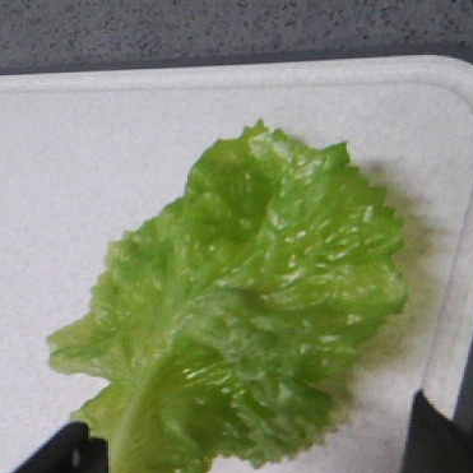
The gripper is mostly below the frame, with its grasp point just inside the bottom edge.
Along the tool's pointing axis, how far past the tip is the cutting board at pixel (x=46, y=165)?
19.5 cm

To center the cutting board on the gripper's axis, what sideways and vertical motion is required?
left: 9.4 cm / up: 2.3 cm

